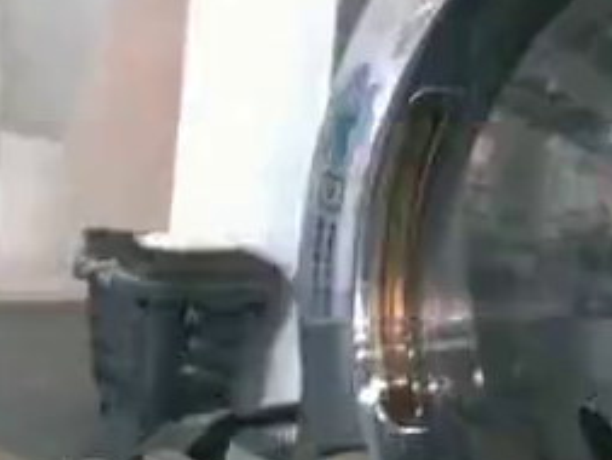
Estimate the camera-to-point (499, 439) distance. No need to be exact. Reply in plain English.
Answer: Its depth is about 48 centimeters.
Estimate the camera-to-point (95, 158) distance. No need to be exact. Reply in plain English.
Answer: Its depth is about 348 centimeters.
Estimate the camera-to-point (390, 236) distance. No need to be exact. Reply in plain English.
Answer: Its depth is about 49 centimeters.
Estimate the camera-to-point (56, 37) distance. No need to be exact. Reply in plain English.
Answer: Its depth is about 166 centimeters.
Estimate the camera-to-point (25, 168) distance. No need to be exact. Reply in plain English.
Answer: Its depth is about 332 centimeters.
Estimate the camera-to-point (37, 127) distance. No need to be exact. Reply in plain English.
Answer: Its depth is about 168 centimeters.
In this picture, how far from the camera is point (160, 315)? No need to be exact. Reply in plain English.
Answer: Estimated at 168 centimeters.
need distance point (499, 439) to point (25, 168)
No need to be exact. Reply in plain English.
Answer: About 312 centimeters apart.
